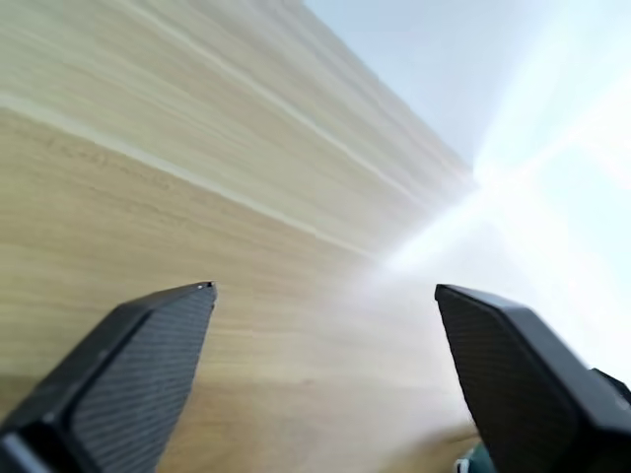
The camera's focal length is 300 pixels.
**Depth to pixel (x=136, y=311), please. [meters]**
0.062 m.

**How far back from the lens is pixel (x=525, y=342)? [meters]**
0.058 m.

**Could you work out the distance between pixel (x=134, y=401) and pixel (x=62, y=341)? [meters]**
0.036 m.

**What distance separates pixel (x=134, y=401) from the camera? [meters]**
0.057 m.

**I want the one farther from the camera, pixel (x=513, y=309) or pixel (x=11, y=433).**
Pixel (x=513, y=309).

**Estimate depth: pixel (x=62, y=341). [meters]**
0.076 m.

